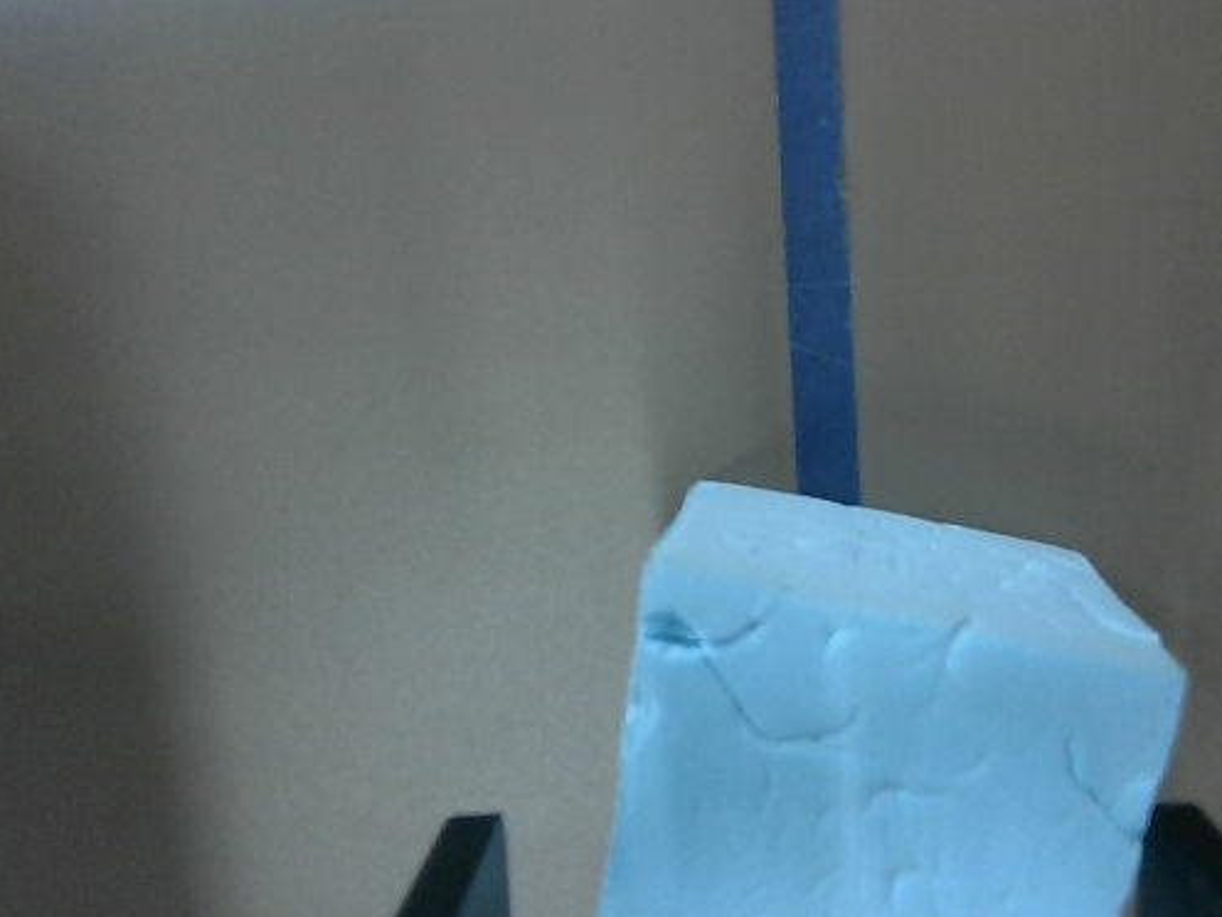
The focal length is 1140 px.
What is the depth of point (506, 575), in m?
0.19
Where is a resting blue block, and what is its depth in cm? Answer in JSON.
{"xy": [900, 733], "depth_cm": 12.1}
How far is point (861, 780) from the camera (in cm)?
12.1
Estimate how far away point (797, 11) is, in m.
0.17
